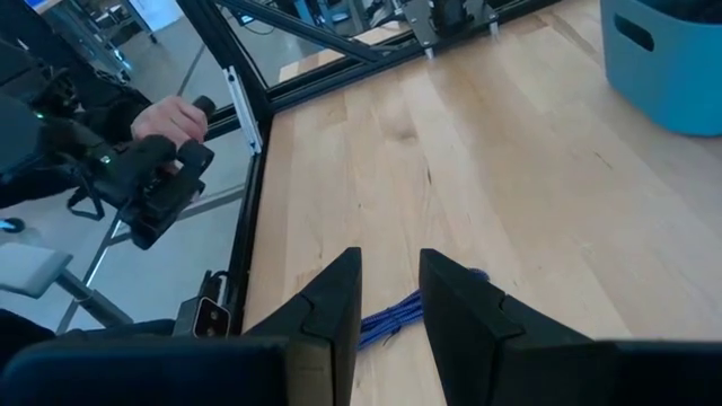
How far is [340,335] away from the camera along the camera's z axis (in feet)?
0.205

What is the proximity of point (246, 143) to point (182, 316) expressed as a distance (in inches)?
13.32

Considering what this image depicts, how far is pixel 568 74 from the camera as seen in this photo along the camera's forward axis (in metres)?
0.457

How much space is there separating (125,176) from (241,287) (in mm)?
167

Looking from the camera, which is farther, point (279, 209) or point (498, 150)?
point (279, 209)

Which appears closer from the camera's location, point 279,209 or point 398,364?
point 398,364

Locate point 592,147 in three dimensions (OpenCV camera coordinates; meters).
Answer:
(0.237, -0.056, 0.371)

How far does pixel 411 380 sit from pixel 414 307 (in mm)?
59

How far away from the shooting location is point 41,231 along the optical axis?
268.3 cm

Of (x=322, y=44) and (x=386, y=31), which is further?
(x=386, y=31)

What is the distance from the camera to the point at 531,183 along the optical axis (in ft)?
1.210

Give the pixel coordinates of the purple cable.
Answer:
[394, 321]

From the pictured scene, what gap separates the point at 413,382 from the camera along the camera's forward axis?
0.934 feet

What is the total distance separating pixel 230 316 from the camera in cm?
38.1

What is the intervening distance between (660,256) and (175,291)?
185.9cm

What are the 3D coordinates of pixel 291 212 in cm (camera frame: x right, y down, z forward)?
(-8.8, 1.4, 47.6)

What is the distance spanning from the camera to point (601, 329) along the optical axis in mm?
262

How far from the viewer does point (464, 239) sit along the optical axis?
1.165 ft
